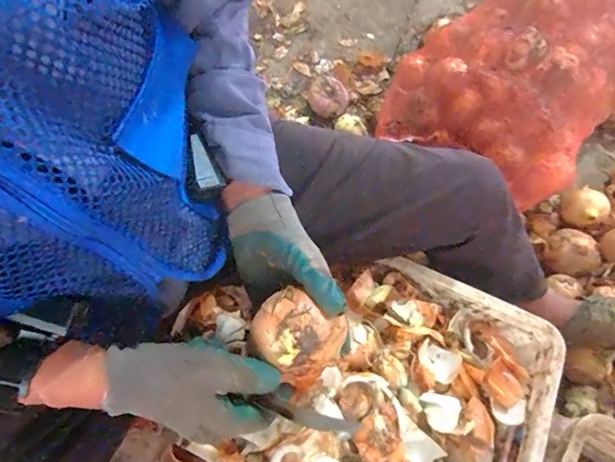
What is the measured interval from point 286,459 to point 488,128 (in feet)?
2.66

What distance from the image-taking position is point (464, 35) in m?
0.93

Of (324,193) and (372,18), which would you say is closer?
(324,193)

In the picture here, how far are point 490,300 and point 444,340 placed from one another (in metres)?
0.09

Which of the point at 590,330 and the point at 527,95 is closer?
the point at 590,330

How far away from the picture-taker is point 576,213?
87.3 centimetres

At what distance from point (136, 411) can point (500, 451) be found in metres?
0.52

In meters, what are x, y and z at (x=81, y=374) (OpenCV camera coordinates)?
(-0.184, 0.116, 0.325)

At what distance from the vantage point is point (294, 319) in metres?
0.37

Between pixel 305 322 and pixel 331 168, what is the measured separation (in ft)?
0.84

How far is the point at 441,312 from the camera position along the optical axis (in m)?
0.61

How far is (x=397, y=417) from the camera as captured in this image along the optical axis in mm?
520

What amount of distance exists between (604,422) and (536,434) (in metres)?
0.10

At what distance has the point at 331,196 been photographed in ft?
1.86

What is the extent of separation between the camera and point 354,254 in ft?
1.93

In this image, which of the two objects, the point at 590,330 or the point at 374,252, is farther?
the point at 590,330

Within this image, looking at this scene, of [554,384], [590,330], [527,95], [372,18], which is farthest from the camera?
[372,18]

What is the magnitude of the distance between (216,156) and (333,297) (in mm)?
194

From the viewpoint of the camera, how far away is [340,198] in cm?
56.4

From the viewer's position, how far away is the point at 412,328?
594 mm

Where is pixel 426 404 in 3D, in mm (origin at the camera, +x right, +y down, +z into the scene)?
(167, 244, 564)

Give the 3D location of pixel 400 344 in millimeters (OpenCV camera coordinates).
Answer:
(137, 167, 591)

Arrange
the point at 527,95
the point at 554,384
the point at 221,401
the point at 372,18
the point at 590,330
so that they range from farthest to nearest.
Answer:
1. the point at 372,18
2. the point at 527,95
3. the point at 590,330
4. the point at 554,384
5. the point at 221,401
